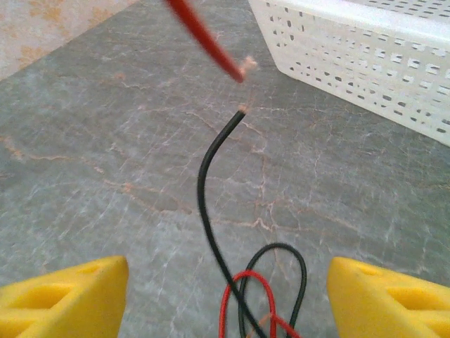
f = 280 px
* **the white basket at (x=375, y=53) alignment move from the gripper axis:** 9.2 centimetres right, 6.2 centimetres up
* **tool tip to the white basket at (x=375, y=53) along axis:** 11.6 centimetres
